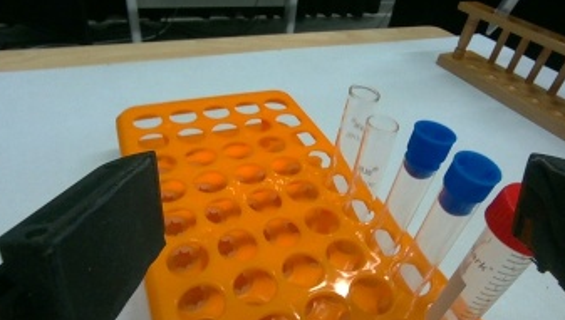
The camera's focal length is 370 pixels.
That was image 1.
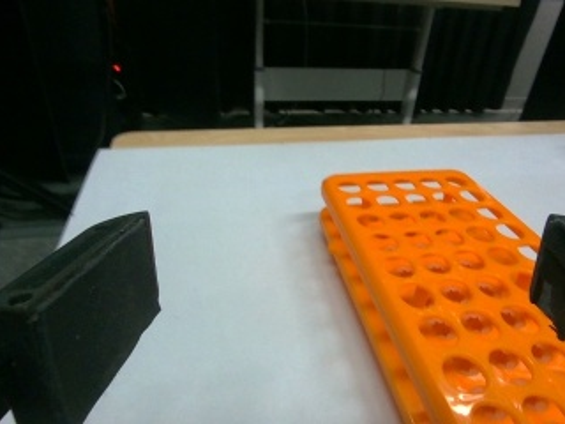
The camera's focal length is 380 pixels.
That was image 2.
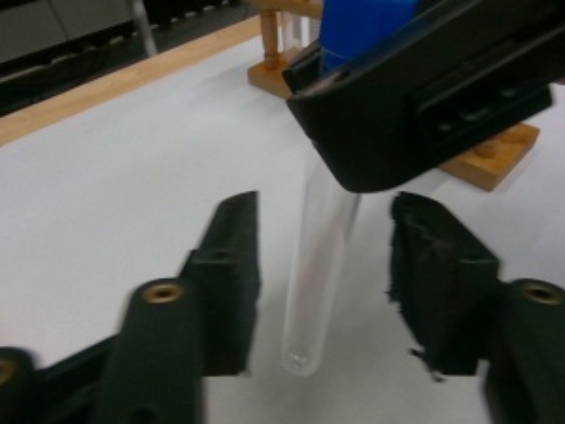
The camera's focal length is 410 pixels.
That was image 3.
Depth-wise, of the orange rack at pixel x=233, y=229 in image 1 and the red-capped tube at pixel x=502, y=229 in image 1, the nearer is the red-capped tube.
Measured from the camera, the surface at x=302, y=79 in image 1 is 412 millimetres away.
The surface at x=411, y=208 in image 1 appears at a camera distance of 158 millimetres.
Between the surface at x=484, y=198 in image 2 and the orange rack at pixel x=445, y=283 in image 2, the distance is 112 millimetres.
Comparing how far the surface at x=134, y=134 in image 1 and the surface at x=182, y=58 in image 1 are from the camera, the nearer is the surface at x=134, y=134 in image 1.
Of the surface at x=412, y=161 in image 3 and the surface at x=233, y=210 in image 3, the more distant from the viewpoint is the surface at x=233, y=210 in image 3.
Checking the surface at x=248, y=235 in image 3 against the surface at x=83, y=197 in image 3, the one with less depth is the surface at x=248, y=235 in image 3.
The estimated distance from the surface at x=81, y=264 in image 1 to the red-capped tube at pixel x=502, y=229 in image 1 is 105 millimetres.
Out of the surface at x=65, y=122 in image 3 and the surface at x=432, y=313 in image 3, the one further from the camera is the surface at x=65, y=122 in image 3.
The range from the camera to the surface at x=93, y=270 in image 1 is 65 millimetres.
